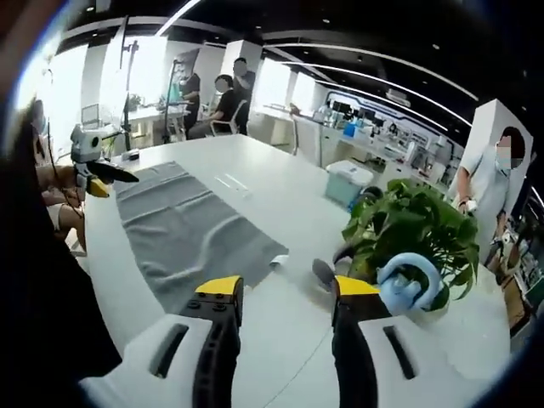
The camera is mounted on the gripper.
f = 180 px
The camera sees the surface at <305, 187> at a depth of 81.1 cm.
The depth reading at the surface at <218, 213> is 52.4 cm.
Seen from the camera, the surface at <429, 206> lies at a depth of 28.9 cm.
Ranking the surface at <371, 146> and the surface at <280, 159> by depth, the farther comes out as the surface at <371, 146>.
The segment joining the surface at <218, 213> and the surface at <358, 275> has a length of 41.7 cm.
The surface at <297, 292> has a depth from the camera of 35.8 cm.
